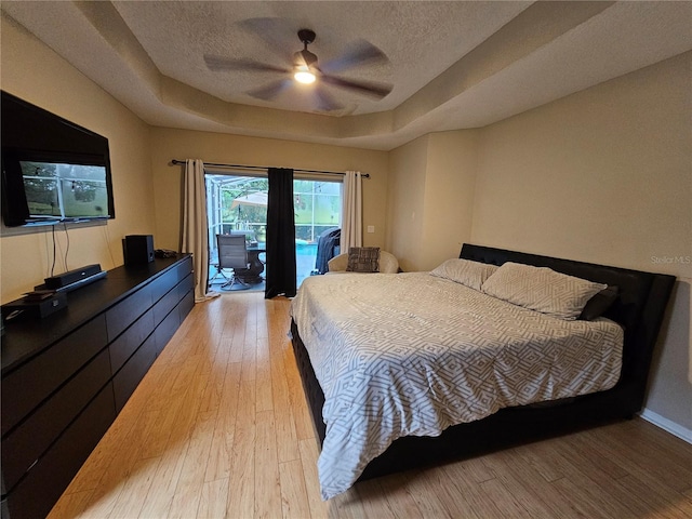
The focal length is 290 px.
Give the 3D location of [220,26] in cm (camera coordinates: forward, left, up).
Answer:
(207, 91, 168)

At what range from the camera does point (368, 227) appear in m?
4.79

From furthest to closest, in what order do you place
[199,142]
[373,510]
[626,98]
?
1. [199,142]
2. [626,98]
3. [373,510]

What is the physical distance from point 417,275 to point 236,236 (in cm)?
286

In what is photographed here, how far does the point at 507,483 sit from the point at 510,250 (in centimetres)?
223

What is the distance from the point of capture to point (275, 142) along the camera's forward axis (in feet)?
13.7

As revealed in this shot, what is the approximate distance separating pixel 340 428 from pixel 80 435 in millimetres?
1351

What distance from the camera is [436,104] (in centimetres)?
278

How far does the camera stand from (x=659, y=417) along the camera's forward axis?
1892 mm

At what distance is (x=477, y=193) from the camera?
356 centimetres

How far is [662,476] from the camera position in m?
1.51

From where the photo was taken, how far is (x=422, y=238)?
379cm

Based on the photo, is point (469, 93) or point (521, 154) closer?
point (469, 93)

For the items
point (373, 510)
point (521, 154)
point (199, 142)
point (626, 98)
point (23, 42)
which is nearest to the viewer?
point (373, 510)

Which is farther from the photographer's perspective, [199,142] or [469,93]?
[199,142]

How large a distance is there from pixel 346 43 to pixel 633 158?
7.39 feet

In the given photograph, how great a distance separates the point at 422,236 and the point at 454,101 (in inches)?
64.3

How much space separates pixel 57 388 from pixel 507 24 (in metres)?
3.32

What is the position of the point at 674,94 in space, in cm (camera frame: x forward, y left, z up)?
(182, -208, 104)

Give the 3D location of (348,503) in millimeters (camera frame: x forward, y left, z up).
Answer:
(1333, -13, -1132)

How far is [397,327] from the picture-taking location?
1668mm

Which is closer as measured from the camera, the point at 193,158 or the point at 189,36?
the point at 189,36

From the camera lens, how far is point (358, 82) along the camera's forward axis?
234 centimetres
